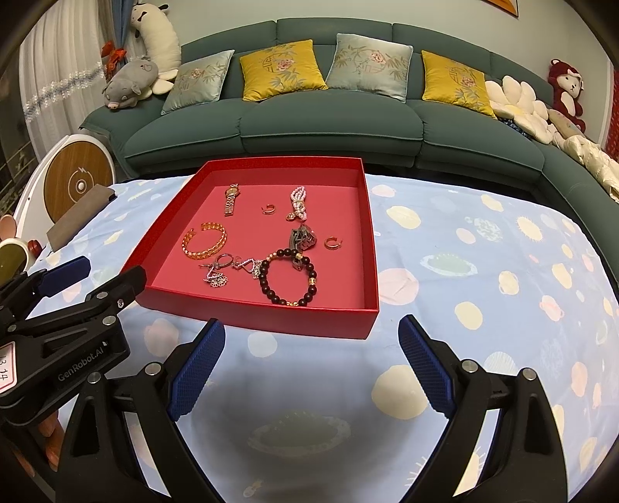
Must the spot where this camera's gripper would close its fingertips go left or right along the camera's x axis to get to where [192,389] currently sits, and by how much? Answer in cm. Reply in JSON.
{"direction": "left", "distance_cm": 4.3}

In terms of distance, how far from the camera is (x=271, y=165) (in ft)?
1.09

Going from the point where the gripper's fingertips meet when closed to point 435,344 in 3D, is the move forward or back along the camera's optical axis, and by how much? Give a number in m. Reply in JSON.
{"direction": "back", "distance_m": 0.052}

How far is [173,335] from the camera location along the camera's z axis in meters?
0.19

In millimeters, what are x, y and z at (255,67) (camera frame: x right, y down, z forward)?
(-283, -955, 946)

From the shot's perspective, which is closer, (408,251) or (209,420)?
(209,420)

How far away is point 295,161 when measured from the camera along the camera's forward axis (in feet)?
1.07

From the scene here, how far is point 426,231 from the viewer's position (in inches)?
10.83

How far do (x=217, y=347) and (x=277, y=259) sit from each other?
16.1cm

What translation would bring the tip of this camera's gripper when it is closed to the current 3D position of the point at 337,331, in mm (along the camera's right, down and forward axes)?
(20, 26, 48)

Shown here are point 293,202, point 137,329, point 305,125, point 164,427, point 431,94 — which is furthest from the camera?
point 431,94

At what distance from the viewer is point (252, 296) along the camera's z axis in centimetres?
22.0

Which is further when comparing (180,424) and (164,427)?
(180,424)

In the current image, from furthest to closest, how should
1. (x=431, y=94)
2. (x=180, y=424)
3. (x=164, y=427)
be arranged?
(x=431, y=94) → (x=180, y=424) → (x=164, y=427)

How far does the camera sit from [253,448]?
0.413 ft

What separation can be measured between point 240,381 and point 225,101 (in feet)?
4.10

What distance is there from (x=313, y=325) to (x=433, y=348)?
108 millimetres

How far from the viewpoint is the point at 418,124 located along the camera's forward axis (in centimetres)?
73.3

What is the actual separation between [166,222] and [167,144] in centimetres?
86.7

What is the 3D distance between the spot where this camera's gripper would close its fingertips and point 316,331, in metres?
0.06

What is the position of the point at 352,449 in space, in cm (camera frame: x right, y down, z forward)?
(3.0, 14.1, 12.4)

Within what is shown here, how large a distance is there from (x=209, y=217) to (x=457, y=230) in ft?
1.12

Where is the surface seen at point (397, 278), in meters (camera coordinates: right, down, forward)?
(0.089, 0.027, 0.230)

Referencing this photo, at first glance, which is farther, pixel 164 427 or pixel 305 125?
pixel 305 125

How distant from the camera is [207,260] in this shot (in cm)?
25.6

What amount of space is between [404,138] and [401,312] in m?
0.77

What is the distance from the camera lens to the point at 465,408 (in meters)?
0.04
